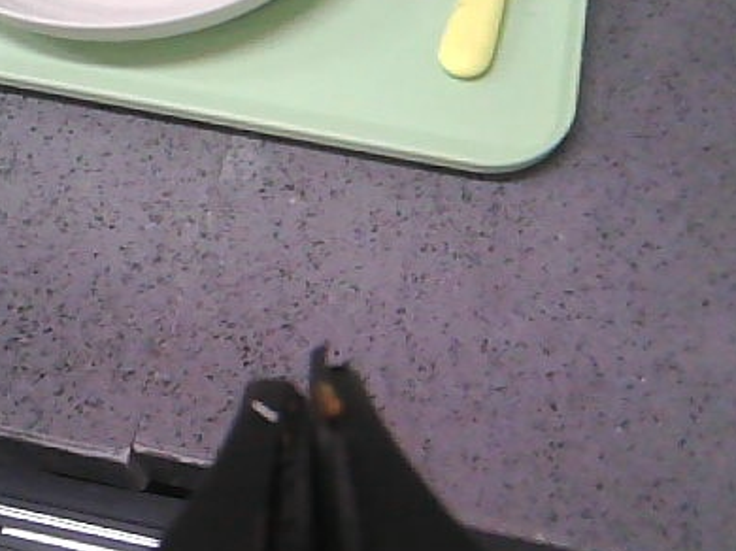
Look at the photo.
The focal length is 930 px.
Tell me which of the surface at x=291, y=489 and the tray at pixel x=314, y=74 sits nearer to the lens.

the surface at x=291, y=489

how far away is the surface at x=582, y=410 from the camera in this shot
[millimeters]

323 mm

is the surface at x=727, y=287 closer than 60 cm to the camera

yes

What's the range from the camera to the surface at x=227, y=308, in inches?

13 in

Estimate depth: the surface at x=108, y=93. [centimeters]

36 cm

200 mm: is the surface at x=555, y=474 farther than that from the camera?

yes

